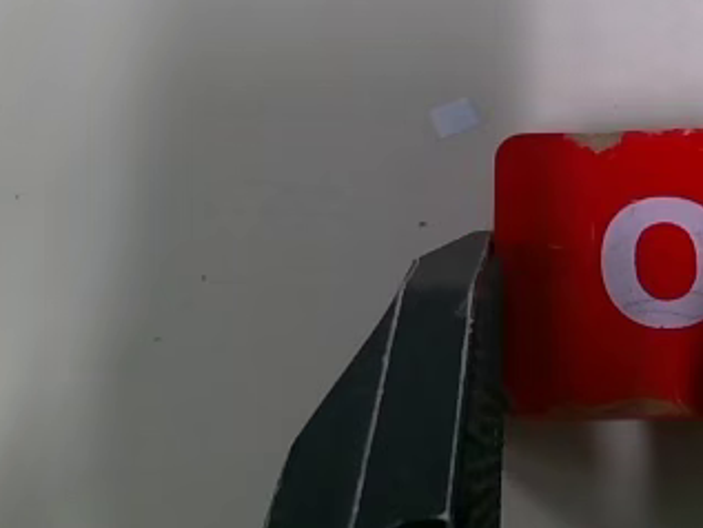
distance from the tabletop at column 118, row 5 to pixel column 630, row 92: 76 mm
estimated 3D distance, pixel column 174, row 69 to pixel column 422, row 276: 62 mm
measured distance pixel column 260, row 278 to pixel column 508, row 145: 39 mm
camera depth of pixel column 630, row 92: 115 mm
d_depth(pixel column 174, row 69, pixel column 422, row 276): 45 mm
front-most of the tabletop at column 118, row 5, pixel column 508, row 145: pixel column 508, row 145
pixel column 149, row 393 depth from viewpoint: 118 mm
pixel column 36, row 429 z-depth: 119 mm
